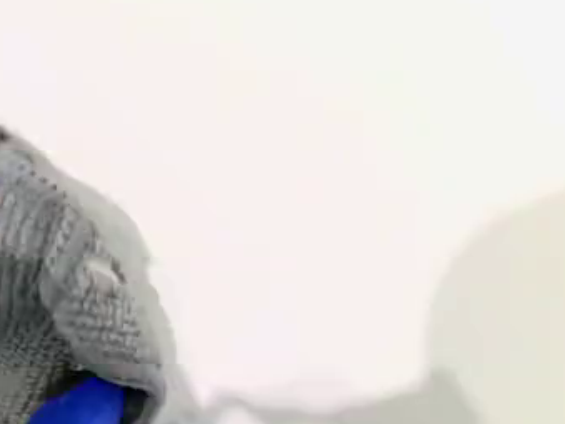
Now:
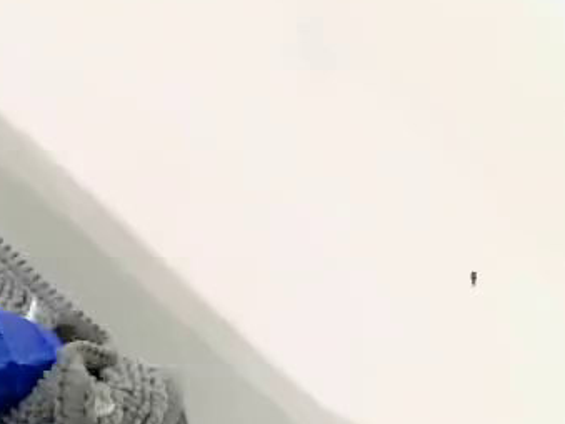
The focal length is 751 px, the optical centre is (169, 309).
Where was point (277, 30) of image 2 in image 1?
out of view
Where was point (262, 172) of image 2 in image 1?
out of view
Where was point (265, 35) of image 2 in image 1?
out of view
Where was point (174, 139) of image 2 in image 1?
out of view
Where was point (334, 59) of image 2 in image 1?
out of view
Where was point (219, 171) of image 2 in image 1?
out of view
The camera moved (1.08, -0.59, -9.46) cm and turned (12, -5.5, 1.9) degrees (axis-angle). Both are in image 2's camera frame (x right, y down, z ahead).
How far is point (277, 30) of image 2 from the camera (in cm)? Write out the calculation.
Match in image 1: out of view, so can't triangulate
Depth ≈ 16.0 cm
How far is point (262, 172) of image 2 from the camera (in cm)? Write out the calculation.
Match in image 1: out of view, so can't triangulate
Depth ≈ 17.2 cm
